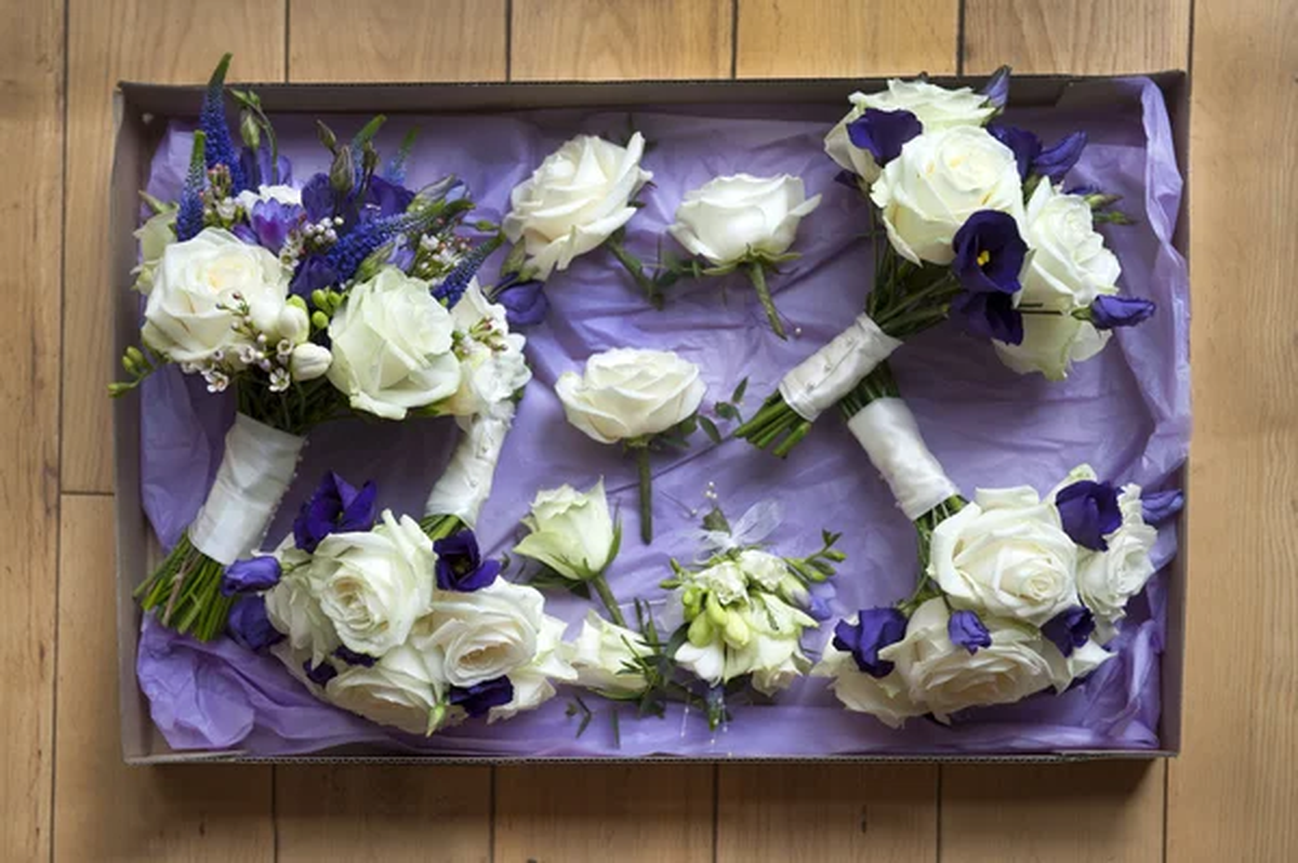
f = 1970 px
Estimate the distance from the camera to the flower stem at pixel [645, 494]. Give it in mm.
The flower stem at pixel [645, 494] sits about 1147mm away.
Give the depth of the bridal bouquet at pixel [301, 321] relative to the camera. Give it in mm.
It's roughly 1021mm from the lens.
Estimate the distance from the camera to the white rose at pixel [965, 669]. Give it in mm.
Looks like 1076mm.
How much distance separates the camera from the cardboard box (mm)?
Roughly 1142mm from the viewpoint.
How far is the white ribbon wrap at pixel [245, 489] from me, looking through this camera (mm)?
About 1104mm from the camera.
